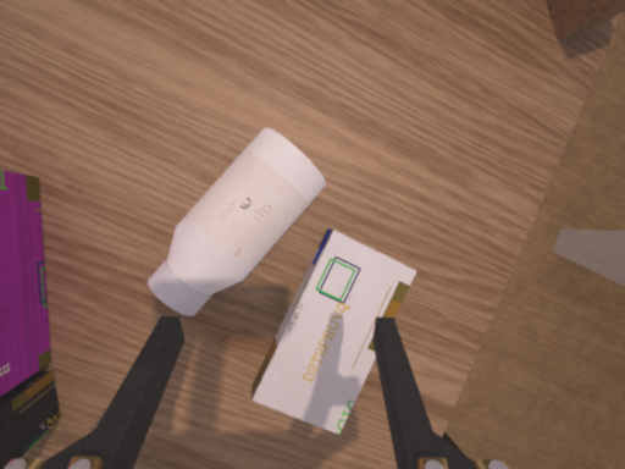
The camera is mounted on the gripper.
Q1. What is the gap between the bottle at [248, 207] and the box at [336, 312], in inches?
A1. roughly 0.8 inches

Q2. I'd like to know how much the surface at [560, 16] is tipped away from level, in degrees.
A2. roughly 90°

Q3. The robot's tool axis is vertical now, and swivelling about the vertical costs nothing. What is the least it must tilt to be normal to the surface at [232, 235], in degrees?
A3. roughly 8°

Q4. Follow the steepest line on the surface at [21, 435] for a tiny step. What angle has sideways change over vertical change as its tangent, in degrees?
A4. roughly 0°

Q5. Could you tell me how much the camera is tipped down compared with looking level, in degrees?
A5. roughly 81°

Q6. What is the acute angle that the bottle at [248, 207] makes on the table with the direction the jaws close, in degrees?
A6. roughly 49°

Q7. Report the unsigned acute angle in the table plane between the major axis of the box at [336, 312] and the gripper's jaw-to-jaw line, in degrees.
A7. roughly 64°

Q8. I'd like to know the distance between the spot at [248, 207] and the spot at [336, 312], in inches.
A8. roughly 3.1 inches

